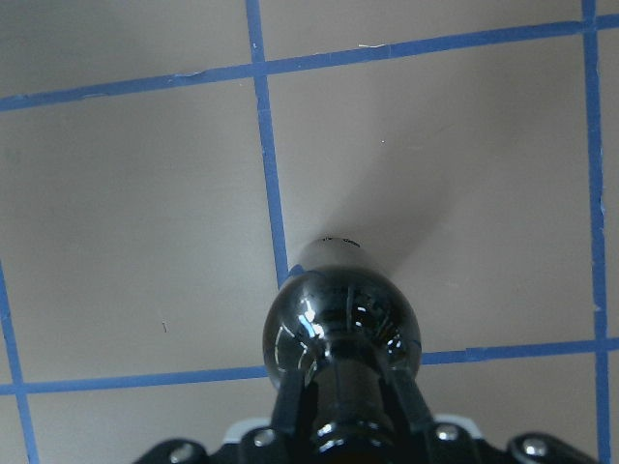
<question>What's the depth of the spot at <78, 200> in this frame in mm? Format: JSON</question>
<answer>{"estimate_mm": 363}</answer>
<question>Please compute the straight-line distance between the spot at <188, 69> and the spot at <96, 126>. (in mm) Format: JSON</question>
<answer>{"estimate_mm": 87}</answer>
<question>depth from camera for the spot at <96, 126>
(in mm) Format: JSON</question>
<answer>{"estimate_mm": 354}</answer>
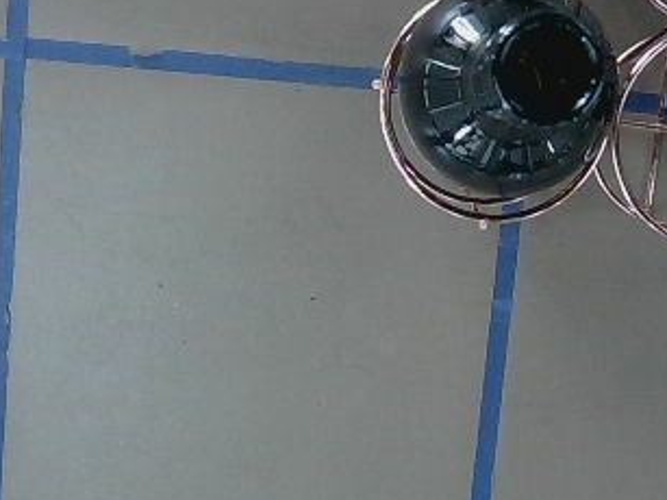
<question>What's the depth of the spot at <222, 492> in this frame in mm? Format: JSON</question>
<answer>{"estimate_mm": 519}</answer>
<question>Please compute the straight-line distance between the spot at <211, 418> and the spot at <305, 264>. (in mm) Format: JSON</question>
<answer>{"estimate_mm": 91}</answer>
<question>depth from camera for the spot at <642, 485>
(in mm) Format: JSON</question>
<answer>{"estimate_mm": 497}</answer>
